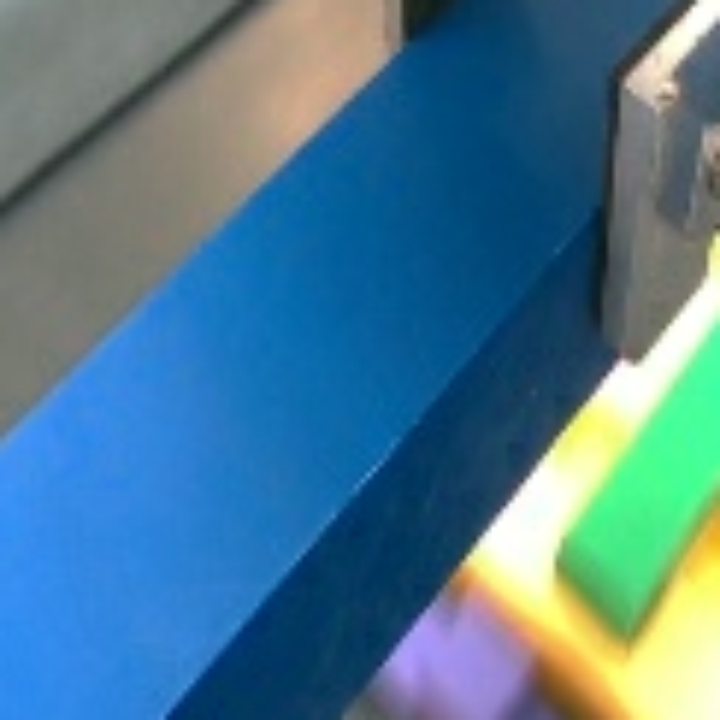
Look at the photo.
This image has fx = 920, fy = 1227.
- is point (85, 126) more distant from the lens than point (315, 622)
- Yes.
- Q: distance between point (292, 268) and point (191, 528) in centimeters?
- 2.8 centimetres.
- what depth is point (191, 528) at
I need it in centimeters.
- 10.4 centimetres.
